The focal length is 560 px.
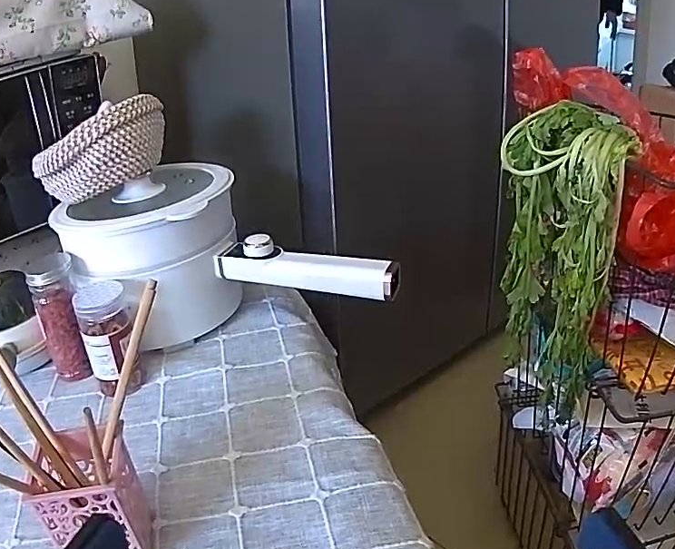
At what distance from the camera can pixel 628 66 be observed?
2482mm

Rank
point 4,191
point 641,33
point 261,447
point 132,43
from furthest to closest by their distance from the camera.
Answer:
point 641,33 → point 132,43 → point 4,191 → point 261,447

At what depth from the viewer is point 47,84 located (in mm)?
731

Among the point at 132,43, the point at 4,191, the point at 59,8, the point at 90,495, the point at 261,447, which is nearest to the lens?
the point at 90,495

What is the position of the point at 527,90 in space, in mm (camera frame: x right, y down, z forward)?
(196, -199, 544)

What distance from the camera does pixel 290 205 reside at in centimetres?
83.7

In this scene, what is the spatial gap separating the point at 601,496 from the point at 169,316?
514 mm

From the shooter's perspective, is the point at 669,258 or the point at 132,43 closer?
the point at 669,258

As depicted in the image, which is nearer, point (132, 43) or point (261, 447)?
point (261, 447)

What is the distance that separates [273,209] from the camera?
0.872m

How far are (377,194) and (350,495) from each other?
1.576 ft

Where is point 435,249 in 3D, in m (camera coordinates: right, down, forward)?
(0.169, -0.044, 0.958)

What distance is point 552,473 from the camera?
571 mm

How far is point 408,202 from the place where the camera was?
2.851 ft

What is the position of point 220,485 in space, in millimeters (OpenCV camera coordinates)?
(-107, 188, 471)

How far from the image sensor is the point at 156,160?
66.3cm

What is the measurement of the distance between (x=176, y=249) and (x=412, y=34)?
45.7 cm

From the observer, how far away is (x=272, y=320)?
2.361 feet

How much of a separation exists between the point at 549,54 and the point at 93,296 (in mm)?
955

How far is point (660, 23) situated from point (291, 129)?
2444 mm

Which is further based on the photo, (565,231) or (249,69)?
(249,69)

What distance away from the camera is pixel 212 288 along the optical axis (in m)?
0.673

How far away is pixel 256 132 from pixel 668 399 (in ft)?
2.229
